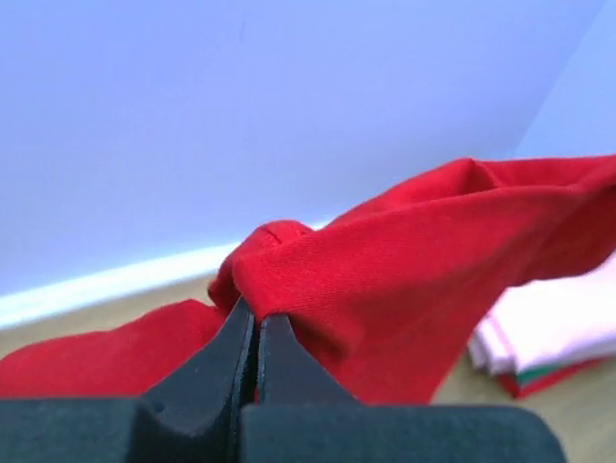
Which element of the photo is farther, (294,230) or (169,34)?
(169,34)

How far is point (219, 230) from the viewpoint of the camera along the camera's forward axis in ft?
2.368

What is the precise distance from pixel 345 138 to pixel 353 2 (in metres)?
0.191

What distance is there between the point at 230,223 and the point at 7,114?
319 millimetres

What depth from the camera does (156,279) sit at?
685 mm

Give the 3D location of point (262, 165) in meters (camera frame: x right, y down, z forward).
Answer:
(-0.059, -0.084, 0.671)

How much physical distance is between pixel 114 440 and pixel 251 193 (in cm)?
67.2

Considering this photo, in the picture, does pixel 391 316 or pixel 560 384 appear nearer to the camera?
pixel 391 316

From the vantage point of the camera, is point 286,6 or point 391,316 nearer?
point 391,316

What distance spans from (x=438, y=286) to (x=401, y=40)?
51.5 centimetres

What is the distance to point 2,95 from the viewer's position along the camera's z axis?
0.453 m

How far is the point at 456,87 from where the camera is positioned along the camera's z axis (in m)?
0.743

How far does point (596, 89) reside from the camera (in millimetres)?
793

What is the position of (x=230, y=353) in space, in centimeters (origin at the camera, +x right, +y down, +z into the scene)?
(-1.5, 2.3, 10.0)

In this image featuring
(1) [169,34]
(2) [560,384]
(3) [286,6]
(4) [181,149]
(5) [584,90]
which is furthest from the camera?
(5) [584,90]

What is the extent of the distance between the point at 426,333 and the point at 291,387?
132 millimetres

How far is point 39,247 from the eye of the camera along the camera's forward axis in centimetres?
59.4

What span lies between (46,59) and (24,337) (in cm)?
32.6

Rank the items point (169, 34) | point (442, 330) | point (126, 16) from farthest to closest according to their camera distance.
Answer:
point (169, 34) > point (126, 16) > point (442, 330)

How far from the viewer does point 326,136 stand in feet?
2.256

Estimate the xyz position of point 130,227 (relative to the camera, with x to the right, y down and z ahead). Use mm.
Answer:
(-219, -5, 639)

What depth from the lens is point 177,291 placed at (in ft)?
2.229

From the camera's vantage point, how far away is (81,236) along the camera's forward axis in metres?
0.612
